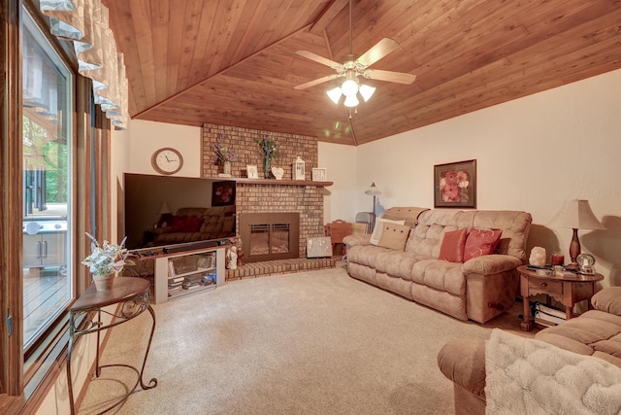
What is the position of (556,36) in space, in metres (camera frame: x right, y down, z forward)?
(2.35, -1.63, 2.72)

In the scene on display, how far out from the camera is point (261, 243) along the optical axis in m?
5.30

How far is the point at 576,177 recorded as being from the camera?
308 centimetres

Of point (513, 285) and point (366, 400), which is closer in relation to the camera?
point (366, 400)

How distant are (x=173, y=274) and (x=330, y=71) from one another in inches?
139

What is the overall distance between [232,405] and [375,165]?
5.01m

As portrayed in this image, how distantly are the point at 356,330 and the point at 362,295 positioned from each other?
1.04 meters

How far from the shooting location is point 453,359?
3.55 feet

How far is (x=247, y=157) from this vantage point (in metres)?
5.26

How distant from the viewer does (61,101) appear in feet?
6.31

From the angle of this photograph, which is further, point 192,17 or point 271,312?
point 271,312

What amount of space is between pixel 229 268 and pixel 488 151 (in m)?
4.20

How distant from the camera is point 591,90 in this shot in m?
2.97

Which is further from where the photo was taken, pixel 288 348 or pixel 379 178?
pixel 379 178

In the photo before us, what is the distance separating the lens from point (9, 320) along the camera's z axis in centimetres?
103

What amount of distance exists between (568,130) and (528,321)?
2.13 m

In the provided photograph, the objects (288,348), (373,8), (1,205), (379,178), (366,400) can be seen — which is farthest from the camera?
(379,178)

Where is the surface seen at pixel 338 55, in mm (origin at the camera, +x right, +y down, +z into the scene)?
(385, -2106, 3953)

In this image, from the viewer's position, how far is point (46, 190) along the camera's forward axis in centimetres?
169

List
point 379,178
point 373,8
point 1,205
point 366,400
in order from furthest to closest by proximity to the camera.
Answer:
point 379,178 → point 373,8 → point 366,400 → point 1,205

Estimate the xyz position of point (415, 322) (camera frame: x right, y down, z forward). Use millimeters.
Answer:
(1082, 1177, 2920)

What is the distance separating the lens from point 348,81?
7.81 ft

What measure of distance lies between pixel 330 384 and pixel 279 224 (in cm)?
369
